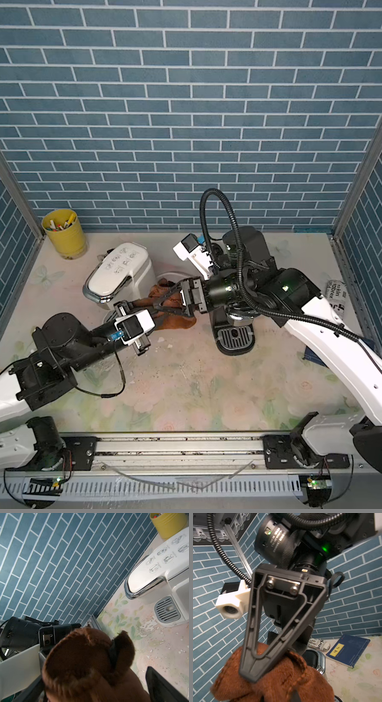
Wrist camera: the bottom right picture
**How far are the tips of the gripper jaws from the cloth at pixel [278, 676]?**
19 mm

